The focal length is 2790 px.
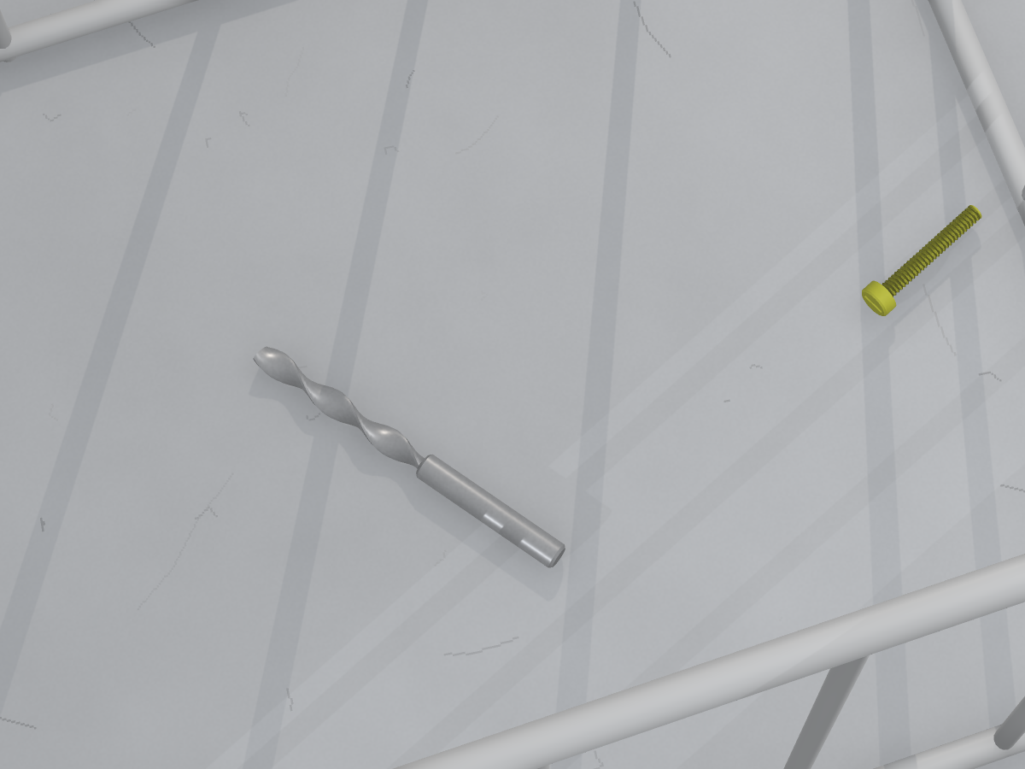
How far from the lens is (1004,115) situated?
2.014ft

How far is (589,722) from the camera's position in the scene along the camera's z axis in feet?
1.308

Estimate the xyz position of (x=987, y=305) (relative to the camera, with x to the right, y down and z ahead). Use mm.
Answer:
(104, -17, 609)

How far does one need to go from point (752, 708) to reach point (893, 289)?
9.7cm

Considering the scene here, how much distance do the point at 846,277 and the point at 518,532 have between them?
93mm

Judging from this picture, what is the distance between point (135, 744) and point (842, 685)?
0.200m

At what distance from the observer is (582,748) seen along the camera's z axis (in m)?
0.399

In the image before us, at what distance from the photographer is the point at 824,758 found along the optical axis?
57.8cm

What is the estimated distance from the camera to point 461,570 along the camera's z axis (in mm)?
592

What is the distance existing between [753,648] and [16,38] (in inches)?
11.29

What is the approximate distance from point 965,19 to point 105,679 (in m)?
0.238

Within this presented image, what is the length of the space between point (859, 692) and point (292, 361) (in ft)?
0.457

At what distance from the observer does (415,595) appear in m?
0.590

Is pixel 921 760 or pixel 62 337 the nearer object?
pixel 921 760

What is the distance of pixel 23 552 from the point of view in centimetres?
59.4

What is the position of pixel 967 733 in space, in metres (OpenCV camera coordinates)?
(0.094, 0.072, 0.580)

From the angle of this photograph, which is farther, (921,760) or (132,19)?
(132,19)

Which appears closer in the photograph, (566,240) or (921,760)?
(921,760)

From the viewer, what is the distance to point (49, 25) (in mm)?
623

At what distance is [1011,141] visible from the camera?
24.09 inches

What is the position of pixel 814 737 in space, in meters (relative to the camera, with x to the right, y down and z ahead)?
(0.051, 0.060, 0.472)
